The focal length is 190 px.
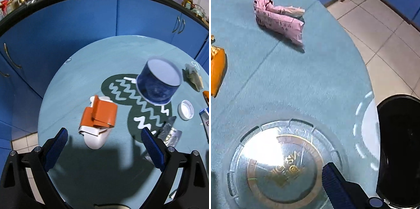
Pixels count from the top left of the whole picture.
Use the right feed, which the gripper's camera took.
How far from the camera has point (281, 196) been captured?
12.2 cm

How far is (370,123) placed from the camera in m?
0.16

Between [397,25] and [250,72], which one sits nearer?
[250,72]

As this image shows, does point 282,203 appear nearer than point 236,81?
Yes

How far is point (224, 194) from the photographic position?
0.373 ft

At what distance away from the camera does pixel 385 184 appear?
505 millimetres

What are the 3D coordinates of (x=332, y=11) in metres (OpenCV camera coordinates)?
(0.137, -0.580, 1.077)

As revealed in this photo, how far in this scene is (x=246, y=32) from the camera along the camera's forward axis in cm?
17.2

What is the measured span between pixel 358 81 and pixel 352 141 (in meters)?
0.06

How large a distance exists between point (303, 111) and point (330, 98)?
2.7 cm

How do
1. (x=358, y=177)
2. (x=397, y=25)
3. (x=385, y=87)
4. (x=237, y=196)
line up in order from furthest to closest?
1. (x=397, y=25)
2. (x=385, y=87)
3. (x=358, y=177)
4. (x=237, y=196)

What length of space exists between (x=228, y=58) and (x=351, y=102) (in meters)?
0.12

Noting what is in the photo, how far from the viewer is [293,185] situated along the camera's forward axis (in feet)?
0.42

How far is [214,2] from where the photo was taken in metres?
0.19

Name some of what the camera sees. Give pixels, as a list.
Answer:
- clear lid (281, 171)

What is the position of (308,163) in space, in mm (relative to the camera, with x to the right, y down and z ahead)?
(-4, 44, 135)

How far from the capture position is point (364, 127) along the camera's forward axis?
0.15 m

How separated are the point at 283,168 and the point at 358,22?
3.780ft
